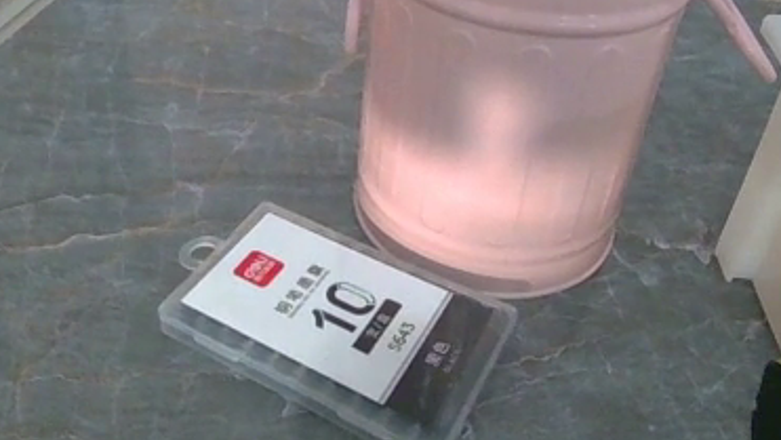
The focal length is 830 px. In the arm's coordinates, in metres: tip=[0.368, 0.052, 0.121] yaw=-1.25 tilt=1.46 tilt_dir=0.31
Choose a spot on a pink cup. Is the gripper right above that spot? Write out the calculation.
Pink cup: at (518, 121)
Going straight down, the gripper lands: below the picture
Offset right in the picture ≈ 0.051 m
Offset up in the picture ≈ 0.124 m
Picture right, in the arm's axes = (cos(yaw), sin(yaw)) = (cos(-1.25), sin(-1.25)) = (0.315, -0.949)
Picture up, in the arm's axes = (-sin(yaw), cos(yaw)) = (0.949, 0.315)
Move = offset right * picture right + offset up * picture up = 0.051 * (0.315, -0.949) + 0.124 * (0.949, 0.315) = (0.134, -0.009) m
Goal = tip + move = (0.368, 0.052) + (0.134, -0.009) = (0.502, 0.043) m
Distance to move = sqrt(0.134^2 + (-0.009)^2) = 0.134 m
Lined up (within 0.02 m)? 0.134 >= 0.02, so no
